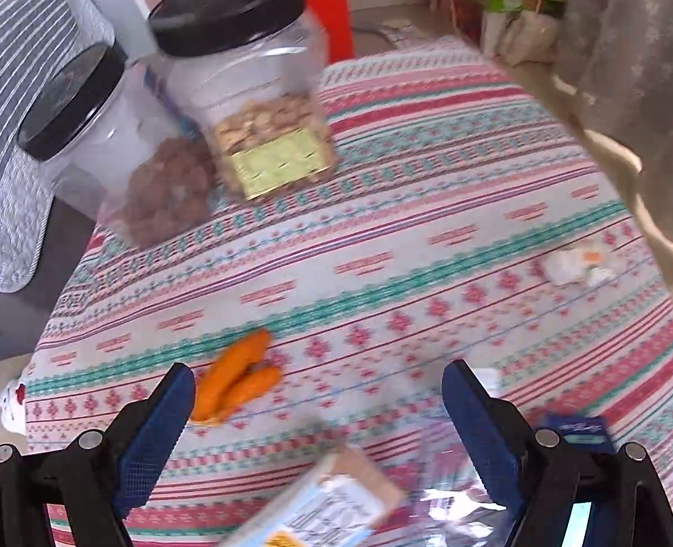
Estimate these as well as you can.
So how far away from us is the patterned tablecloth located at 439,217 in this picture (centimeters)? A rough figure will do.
about 26 cm

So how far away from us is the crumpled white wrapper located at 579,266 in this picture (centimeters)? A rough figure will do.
about 20 cm

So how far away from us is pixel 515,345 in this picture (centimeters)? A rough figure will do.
about 21 cm

